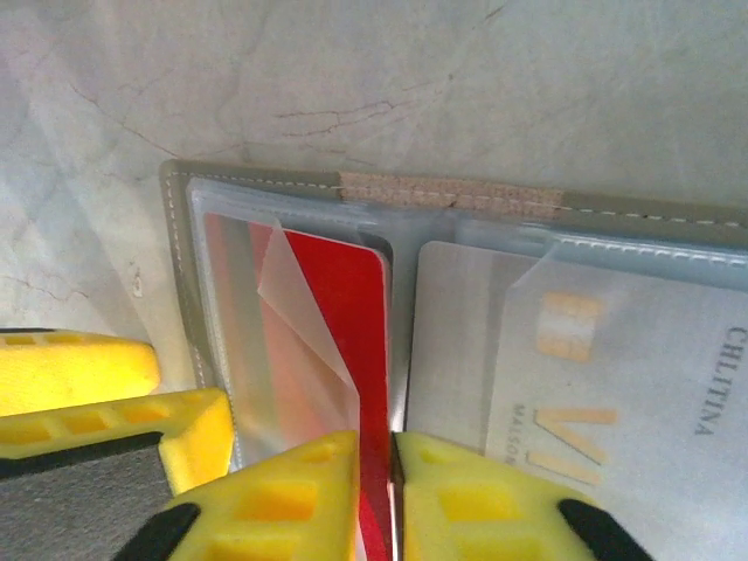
**Report the horizontal and vertical correction that brings the gripper in line with the red credit card near (x=351, y=305). Measure in mm.**
Left: 5 mm, up: 25 mm

**Check whether the pale lettered card near (x=609, y=396) lies right of the TCP.**
Yes

**How far up or down in the gripper frame must the TCP shift to be aligned with the pale lettered card near (x=609, y=396)? Measure in mm.**
Up: 18 mm

**Going 30 mm along the direction the fingers point: short of the red credit card near (x=351, y=305) still?**
No

